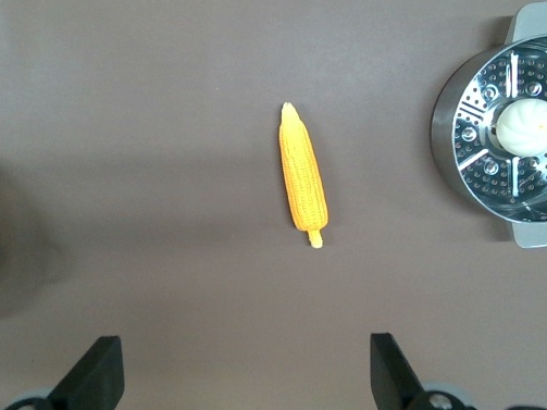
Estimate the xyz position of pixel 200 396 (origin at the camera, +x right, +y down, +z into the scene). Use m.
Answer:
(-0.118, 0.311, 0.694)

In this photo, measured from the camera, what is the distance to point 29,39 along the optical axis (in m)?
0.574

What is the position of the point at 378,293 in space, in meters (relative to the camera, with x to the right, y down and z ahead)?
(0.162, 0.135, 0.650)

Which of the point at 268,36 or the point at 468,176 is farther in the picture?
the point at 468,176

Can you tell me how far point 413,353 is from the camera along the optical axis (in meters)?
0.672

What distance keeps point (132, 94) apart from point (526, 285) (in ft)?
2.146

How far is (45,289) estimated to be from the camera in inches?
25.85

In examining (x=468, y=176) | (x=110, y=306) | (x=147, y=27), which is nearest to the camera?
(x=147, y=27)

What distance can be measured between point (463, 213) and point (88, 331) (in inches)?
23.83

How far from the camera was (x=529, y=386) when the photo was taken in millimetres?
682

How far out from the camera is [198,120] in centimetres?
59.6

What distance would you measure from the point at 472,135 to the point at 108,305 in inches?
23.85

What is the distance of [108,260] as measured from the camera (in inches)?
25.37

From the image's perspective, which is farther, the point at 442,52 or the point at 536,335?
the point at 536,335

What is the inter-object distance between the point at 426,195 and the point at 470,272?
5.55 inches

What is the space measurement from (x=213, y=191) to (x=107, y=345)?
0.481 metres

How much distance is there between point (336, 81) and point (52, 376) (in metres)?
0.644

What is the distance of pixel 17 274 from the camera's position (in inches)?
25.66

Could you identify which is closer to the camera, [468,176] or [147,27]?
[147,27]

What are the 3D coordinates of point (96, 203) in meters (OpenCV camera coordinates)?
(-0.263, -0.002, 0.625)

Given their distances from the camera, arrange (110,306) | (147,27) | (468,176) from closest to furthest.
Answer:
(147,27)
(468,176)
(110,306)

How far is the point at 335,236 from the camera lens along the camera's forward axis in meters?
0.631

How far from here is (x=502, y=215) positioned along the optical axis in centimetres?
56.1
